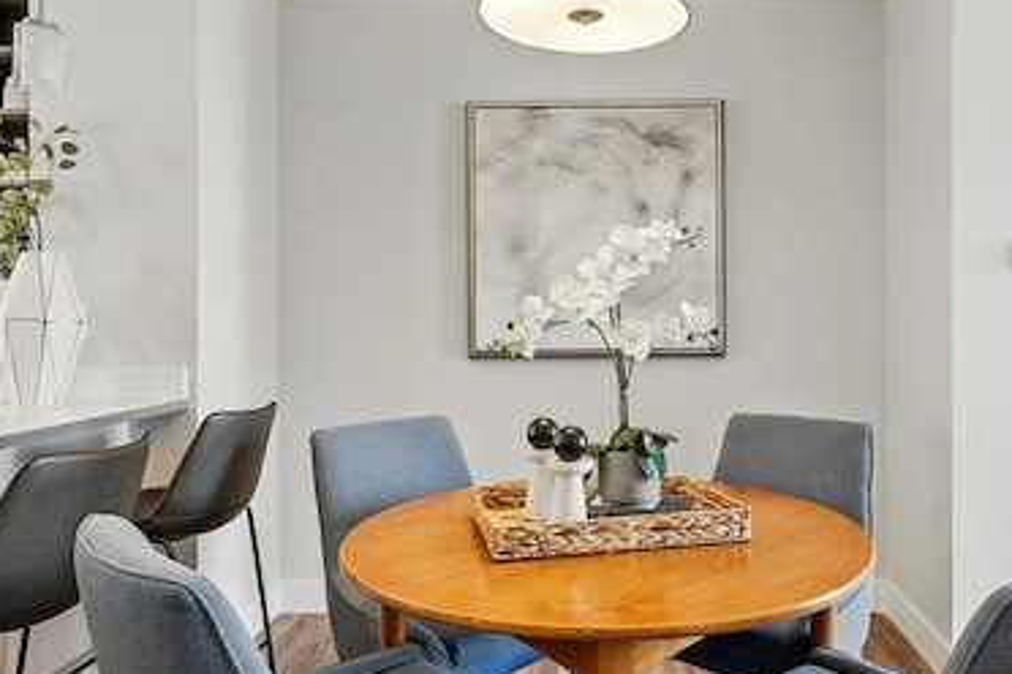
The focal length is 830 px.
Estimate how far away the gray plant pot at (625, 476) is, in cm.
163.7
